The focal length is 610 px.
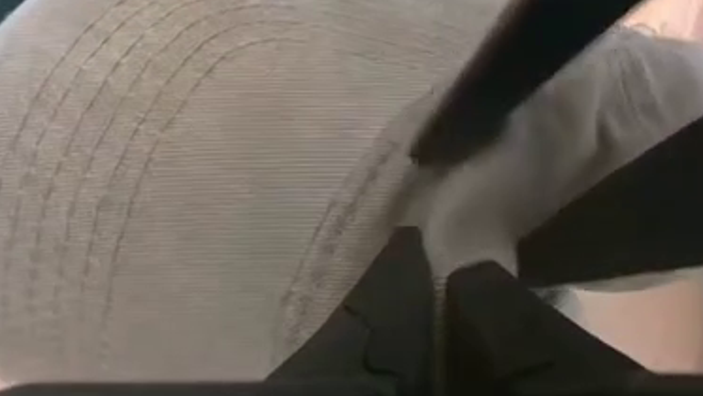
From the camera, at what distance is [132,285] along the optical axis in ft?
0.350

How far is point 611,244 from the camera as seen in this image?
9.5cm

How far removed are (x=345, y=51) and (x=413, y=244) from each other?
3.8 cm

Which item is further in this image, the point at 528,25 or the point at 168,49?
the point at 168,49

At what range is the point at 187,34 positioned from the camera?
0.110 metres

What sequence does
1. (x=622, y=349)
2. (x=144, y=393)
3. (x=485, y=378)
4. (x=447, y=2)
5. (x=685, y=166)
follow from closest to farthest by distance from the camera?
(x=144, y=393) → (x=485, y=378) → (x=685, y=166) → (x=447, y=2) → (x=622, y=349)

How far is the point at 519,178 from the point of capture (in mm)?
106

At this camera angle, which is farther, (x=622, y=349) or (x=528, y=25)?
(x=622, y=349)

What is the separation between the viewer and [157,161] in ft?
0.347

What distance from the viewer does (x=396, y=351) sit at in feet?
0.211

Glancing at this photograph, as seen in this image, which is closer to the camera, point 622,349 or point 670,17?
point 622,349

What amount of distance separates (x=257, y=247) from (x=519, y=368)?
54 mm

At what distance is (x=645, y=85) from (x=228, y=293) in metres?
0.089

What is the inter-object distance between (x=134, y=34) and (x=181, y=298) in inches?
1.88

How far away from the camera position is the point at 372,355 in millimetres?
63

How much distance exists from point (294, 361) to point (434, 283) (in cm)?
2.7

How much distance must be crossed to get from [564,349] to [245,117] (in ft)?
0.214

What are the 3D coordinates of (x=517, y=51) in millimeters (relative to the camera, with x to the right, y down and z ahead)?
(23, -21, 84)

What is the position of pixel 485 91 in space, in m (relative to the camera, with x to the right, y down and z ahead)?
(0.020, -0.016, 0.089)

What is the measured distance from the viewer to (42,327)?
4.37 inches

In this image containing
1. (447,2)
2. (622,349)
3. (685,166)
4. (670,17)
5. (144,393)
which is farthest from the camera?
(670,17)

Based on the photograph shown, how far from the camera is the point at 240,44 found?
0.110 meters

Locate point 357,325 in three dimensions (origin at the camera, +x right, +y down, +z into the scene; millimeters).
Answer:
(1, 14, 70)
